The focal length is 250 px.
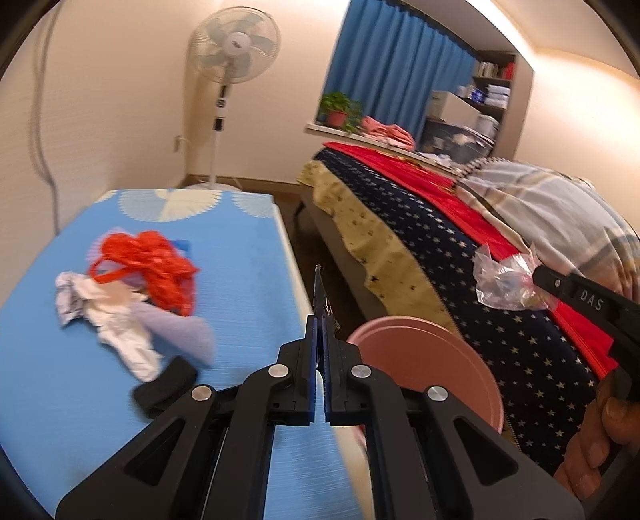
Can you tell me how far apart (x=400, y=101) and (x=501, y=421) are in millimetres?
2531

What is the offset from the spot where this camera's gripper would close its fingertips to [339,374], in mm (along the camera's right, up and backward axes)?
(7, -5, 50)

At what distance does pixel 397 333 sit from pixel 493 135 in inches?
103.29

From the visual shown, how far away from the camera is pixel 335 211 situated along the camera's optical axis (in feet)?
2.707

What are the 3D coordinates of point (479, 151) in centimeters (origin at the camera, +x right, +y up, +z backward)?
(152.2, 104.9, -182.4)

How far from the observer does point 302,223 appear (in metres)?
1.329

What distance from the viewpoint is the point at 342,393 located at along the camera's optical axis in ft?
0.235

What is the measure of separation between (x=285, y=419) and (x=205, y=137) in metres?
1.570

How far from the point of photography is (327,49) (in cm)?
109.8

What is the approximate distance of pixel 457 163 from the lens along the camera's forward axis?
1886mm

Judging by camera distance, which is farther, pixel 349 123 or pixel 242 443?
pixel 349 123

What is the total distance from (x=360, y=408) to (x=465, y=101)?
3027 millimetres

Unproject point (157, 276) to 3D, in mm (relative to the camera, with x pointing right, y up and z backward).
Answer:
(-174, -15, -224)

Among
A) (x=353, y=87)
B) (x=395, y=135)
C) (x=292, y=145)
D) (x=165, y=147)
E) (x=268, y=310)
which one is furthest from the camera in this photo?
(x=353, y=87)

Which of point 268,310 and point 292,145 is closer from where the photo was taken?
point 268,310

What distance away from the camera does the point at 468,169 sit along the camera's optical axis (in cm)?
76.2

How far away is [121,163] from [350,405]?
77.7 cm

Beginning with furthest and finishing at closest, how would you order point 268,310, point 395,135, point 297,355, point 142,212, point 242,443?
1. point 395,135
2. point 142,212
3. point 268,310
4. point 297,355
5. point 242,443

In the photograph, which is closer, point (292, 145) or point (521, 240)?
point (521, 240)

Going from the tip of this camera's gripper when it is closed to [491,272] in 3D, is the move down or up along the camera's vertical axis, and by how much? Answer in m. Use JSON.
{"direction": "up", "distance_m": 0.027}

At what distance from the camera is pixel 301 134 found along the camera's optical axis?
1.417m

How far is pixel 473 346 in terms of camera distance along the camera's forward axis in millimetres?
314

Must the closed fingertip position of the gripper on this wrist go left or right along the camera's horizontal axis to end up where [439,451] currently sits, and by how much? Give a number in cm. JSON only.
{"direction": "right", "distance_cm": 3.2}

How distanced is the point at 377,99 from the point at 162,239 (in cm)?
235.3

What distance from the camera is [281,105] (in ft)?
4.149

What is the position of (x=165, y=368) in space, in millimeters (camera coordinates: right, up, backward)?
(-133, -91, -167)

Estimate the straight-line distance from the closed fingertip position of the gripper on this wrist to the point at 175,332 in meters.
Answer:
0.145
